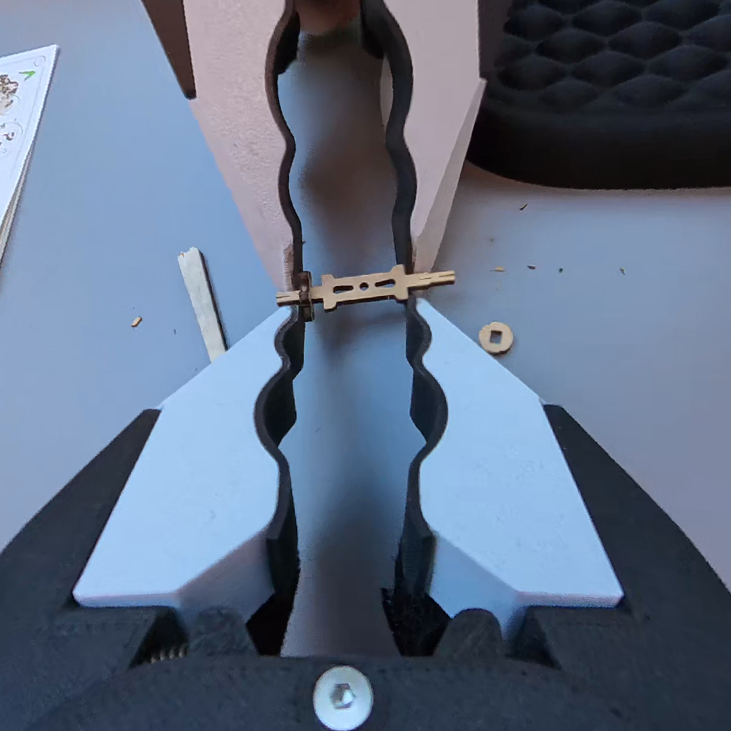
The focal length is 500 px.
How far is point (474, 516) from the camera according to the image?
0.074 meters

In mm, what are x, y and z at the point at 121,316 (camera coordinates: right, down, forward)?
(-92, -19, 186)

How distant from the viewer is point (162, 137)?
210 millimetres

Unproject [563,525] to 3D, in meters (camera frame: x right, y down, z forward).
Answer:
(0.028, 0.023, 0.073)

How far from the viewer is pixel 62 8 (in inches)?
9.98

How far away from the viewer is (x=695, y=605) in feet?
0.208

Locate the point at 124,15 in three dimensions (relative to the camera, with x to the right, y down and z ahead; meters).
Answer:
(-0.121, -0.174, 0.241)

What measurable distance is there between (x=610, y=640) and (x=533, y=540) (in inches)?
0.56

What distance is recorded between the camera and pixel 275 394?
0.328ft

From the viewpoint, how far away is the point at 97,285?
0.632 feet

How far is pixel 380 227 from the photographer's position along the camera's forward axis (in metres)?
0.174

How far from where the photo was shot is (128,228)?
0.651 feet

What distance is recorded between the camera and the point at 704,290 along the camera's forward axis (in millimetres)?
144
